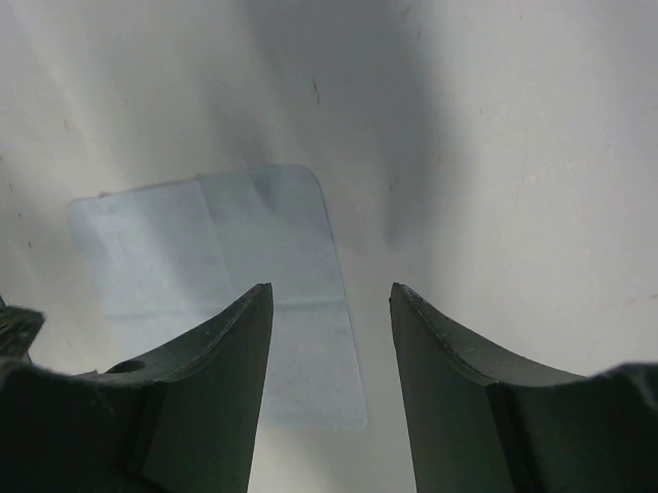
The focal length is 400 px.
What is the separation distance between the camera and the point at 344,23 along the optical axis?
137 mm

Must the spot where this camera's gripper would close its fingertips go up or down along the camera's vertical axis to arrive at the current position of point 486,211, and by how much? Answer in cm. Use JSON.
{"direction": "up", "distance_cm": 3.1}

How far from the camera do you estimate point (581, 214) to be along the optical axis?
140mm

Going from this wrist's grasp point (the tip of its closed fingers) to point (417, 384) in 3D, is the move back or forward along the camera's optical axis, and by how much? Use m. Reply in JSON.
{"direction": "back", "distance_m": 0.048}

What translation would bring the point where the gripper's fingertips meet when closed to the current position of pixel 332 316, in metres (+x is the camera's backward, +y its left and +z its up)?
(-0.032, -0.001, -0.014)

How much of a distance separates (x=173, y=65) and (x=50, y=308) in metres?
0.163

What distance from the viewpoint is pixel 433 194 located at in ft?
0.494

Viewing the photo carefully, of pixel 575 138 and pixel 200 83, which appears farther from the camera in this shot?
pixel 200 83

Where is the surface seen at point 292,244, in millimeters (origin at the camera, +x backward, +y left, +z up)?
(-174, 18, 2)

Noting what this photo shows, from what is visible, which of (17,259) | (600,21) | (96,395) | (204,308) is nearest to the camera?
(96,395)

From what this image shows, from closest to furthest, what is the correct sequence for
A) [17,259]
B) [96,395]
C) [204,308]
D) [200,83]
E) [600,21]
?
[96,395]
[600,21]
[200,83]
[204,308]
[17,259]

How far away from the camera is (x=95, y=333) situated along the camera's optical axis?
0.228m

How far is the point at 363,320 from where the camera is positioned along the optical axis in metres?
0.179

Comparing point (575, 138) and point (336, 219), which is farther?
point (336, 219)

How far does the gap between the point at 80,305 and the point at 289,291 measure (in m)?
0.128

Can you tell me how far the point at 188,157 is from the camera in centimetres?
17.1

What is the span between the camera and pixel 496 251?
0.499 feet

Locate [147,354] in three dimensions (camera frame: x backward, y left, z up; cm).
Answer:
(-8.6, 4.0, -2.3)

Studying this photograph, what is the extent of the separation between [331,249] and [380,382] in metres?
0.069

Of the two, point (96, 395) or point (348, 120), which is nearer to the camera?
point (96, 395)

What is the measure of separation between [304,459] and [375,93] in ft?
0.628

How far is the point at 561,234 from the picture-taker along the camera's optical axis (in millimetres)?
144

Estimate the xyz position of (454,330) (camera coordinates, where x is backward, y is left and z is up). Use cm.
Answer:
(-9.9, -3.0, -2.0)

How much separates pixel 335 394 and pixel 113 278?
0.129 m

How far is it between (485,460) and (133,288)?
19.3cm

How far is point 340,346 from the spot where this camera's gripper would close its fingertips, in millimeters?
47

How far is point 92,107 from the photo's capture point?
0.175 metres
